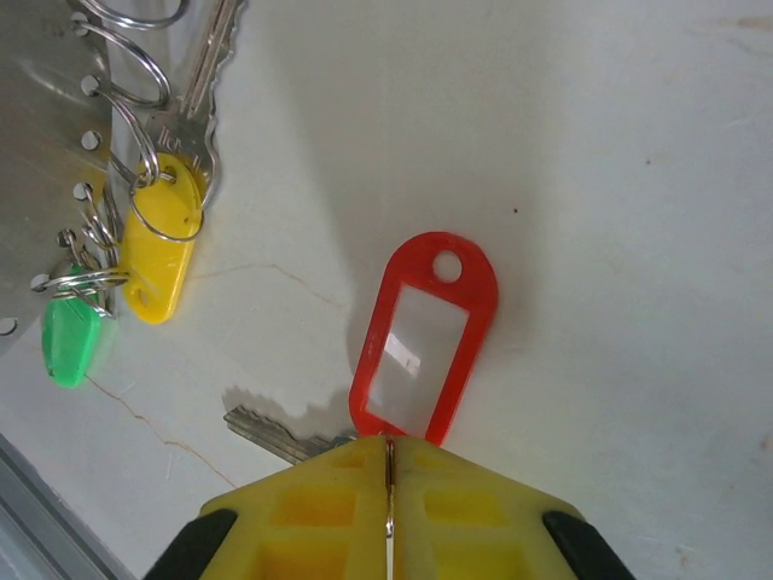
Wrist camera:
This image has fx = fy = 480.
Q1. Scanning the image like a line of Arabic text, which would you come to first, the green tag at (70, 338) or the silver blade at (272, 433)?
1. the green tag 2. the silver blade
A1. 2.

Q2. Which of the red-tagged key at (425, 344) or the green tag at (70, 338) would a ball rolled straight from the camera at constant speed take longer to hit, if aimed at each in turn?
1. the green tag 2. the red-tagged key
A2. 1.

Q3. If the photo is rotated 90 degrees clockwise, which ends up farther left: the yellow-tagged key at (163, 248) or the red-tagged key at (425, 344)?
1. the red-tagged key 2. the yellow-tagged key
A3. 1.

Q4. Moving the green tag at (70, 338) and the red-tagged key at (425, 344) only sideways so that one eclipses the other as seen from the camera, which does the eclipsing, the red-tagged key at (425, 344) or the green tag at (70, 338)?
1. the red-tagged key 2. the green tag
A4. 1.

Q5. With a barrier placed midway between the red-tagged key at (425, 344) and the green tag at (70, 338), which side of it in the image, right or left, would the arm reach to grab the red-tagged key at (425, 344)?
1. right 2. left
A5. 1.

Q6. Which is nearer the left edge of the frame, the silver blade at (272, 433) or the red-tagged key at (425, 344)?
1. the red-tagged key 2. the silver blade
A6. 2.

